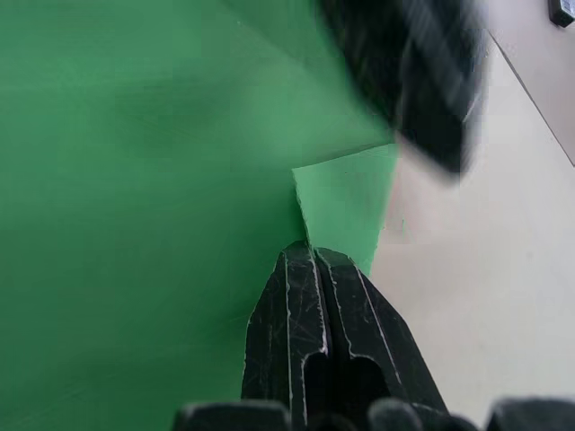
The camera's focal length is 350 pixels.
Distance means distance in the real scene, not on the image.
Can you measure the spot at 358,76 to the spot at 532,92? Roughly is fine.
About 19 cm.
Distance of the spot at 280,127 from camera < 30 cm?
Yes.
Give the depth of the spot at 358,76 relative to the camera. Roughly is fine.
About 8 cm.
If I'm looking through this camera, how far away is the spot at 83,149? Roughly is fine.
About 10 cm.
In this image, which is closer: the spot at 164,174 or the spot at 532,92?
The spot at 164,174.
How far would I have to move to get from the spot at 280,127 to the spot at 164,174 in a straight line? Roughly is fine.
About 4 cm.
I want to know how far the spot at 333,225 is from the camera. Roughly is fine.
About 11 cm.
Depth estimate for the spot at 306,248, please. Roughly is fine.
About 9 cm.
